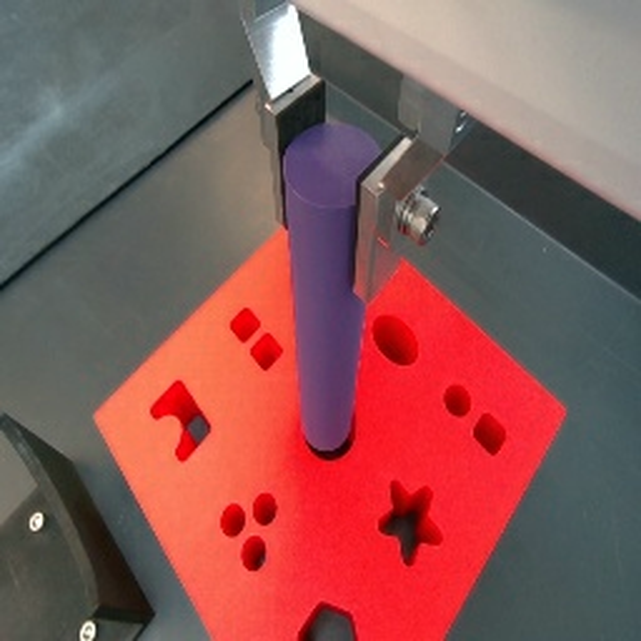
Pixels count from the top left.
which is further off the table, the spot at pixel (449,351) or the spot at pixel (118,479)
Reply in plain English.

It's the spot at pixel (449,351).

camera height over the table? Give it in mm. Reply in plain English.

It's 299 mm up.

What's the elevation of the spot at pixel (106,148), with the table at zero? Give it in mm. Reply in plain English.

Its height is 26 mm.

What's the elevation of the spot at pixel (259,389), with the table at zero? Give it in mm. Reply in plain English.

Its height is 49 mm.

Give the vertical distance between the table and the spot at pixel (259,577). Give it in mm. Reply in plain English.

It's 50 mm up.

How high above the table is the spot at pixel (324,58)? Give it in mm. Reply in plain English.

Its height is 20 mm.

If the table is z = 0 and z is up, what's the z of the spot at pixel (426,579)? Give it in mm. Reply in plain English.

It's 50 mm up.

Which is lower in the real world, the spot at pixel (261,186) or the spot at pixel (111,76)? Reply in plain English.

The spot at pixel (261,186) is lower.

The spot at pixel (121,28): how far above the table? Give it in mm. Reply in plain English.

It's 78 mm up.

